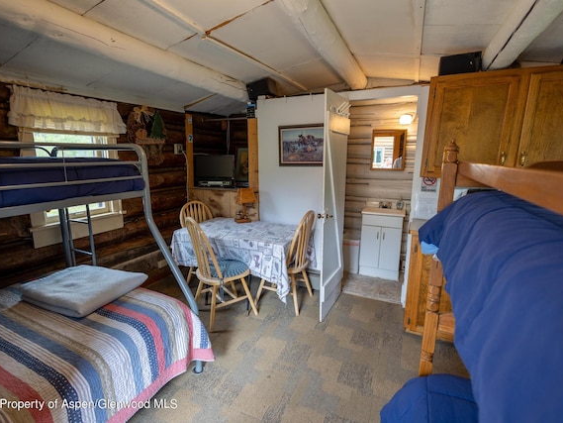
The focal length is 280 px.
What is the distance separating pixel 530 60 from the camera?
2.14 m

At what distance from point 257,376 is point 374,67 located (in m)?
2.99

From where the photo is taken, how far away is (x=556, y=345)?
0.35 meters

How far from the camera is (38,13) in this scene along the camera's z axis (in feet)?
4.84

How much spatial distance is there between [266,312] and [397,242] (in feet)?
5.83

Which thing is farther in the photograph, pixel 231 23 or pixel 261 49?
pixel 261 49

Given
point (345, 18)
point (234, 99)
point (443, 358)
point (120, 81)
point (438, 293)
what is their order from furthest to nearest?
point (234, 99)
point (120, 81)
point (443, 358)
point (345, 18)
point (438, 293)

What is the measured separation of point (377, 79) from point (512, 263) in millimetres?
3345

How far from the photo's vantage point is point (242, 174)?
4122mm

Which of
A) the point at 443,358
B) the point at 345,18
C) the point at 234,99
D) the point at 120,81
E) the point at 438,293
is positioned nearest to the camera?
the point at 438,293

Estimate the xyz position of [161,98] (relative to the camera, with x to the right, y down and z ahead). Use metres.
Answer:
(-1.37, -1.29, 3.20)

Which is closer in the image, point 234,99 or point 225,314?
point 225,314

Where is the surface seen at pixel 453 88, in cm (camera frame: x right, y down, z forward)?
(133, -95, 222)

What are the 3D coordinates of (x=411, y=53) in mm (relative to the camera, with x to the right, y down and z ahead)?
(1044, -1272, 2308)

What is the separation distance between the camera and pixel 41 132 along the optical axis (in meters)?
2.26

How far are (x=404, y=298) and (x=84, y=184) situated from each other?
2.93 metres

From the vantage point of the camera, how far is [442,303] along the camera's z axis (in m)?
2.30

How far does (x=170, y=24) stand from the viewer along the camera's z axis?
6.28ft

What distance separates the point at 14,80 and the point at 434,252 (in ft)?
9.92

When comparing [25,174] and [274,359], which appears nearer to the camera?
[25,174]

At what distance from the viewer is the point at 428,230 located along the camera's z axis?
1.16 metres

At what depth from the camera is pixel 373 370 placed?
204 cm

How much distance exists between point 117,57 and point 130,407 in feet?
7.20
